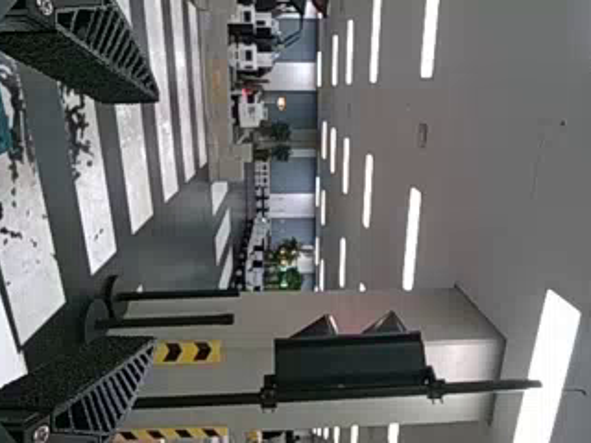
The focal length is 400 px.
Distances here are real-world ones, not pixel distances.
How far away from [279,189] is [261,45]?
19.160ft

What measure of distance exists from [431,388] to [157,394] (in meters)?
1.788

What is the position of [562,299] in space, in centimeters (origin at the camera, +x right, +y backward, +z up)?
(142.5, -207.8, -42.0)

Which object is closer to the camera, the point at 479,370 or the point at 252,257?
the point at 479,370

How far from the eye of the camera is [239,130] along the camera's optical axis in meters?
9.708

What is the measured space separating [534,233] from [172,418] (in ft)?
8.541

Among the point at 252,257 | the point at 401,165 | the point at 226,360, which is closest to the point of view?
the point at 226,360

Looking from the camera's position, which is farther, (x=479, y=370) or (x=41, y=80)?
(x=479, y=370)

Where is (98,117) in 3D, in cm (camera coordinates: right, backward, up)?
(-130.4, -268.6, 69.4)

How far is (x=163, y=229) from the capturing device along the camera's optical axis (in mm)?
4095

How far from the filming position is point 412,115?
4403 millimetres

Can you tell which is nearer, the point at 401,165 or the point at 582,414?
the point at 582,414

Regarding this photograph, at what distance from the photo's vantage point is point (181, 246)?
4802mm

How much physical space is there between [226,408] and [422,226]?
2622 mm

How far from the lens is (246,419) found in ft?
9.016

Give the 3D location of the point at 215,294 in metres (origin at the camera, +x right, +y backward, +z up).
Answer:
(-0.579, -2.923, -0.529)

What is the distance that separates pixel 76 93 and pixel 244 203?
1000.0 cm

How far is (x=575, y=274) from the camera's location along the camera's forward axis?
197.8cm

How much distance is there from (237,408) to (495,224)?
2.182 m

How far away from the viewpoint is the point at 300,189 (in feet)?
46.926

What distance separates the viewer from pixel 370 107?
6.481 m

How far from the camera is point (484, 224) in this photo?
2.884 m

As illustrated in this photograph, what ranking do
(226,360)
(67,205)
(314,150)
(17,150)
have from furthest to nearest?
(314,150) → (226,360) → (67,205) → (17,150)
